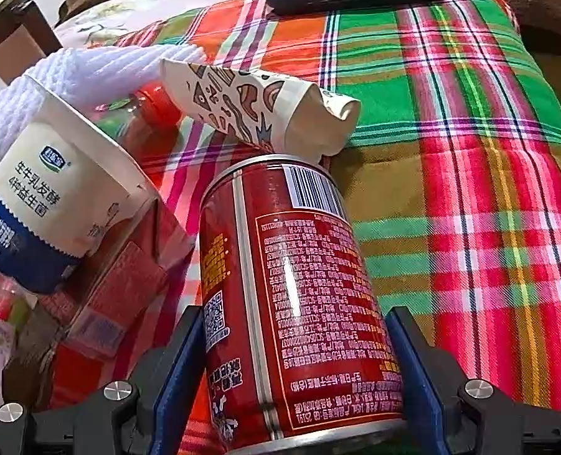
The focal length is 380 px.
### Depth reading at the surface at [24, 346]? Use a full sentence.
Seen from the camera, the surface at [24, 346] lies at a depth of 12.1 cm.

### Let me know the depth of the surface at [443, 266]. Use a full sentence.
The surface at [443, 266] sits 12.8 cm from the camera.

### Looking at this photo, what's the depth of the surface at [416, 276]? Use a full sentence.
The surface at [416, 276] sits 13.0 cm from the camera.

